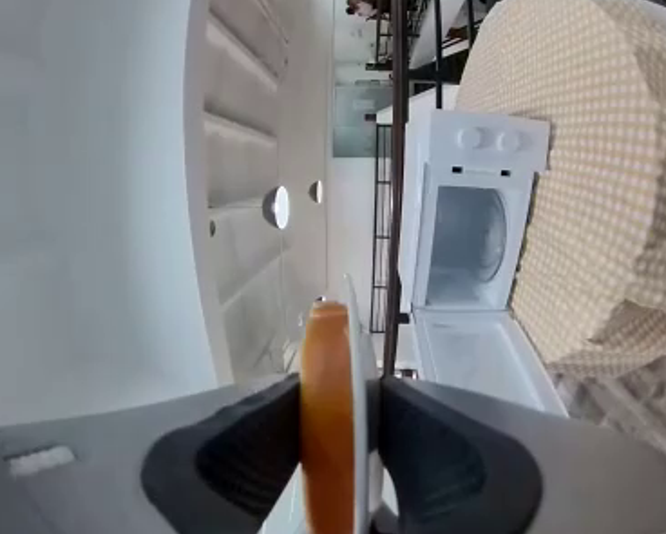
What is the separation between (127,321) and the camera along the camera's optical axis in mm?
1932

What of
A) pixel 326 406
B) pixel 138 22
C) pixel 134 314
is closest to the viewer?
pixel 326 406

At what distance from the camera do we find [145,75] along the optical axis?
1.31m

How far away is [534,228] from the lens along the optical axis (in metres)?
0.51

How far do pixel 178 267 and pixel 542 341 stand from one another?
1908 millimetres

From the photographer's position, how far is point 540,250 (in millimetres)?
501

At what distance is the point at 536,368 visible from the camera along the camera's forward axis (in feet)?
1.56

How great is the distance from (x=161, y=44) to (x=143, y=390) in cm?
265.0

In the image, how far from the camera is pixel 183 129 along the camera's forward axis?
1.40 m

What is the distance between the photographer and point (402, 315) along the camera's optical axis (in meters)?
1.60

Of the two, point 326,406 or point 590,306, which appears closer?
point 326,406

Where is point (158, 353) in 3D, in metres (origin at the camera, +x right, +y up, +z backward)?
(-1.422, -0.726, -1.997)

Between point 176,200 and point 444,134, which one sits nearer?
point 444,134

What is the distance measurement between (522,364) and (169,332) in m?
2.17

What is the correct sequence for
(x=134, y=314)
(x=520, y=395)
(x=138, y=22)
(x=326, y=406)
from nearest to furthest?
(x=326, y=406)
(x=520, y=395)
(x=138, y=22)
(x=134, y=314)

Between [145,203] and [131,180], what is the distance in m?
0.20

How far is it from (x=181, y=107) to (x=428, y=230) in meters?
1.62

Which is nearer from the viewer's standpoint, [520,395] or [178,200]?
[520,395]

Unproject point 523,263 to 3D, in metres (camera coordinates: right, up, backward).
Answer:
(0.445, 0.003, -0.561)

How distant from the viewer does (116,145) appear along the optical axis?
1478 mm

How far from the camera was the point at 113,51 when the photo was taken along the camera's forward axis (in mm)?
1259

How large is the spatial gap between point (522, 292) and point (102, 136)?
2.45 meters

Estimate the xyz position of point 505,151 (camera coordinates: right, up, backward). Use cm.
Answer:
(33.6, 22.1, -44.8)
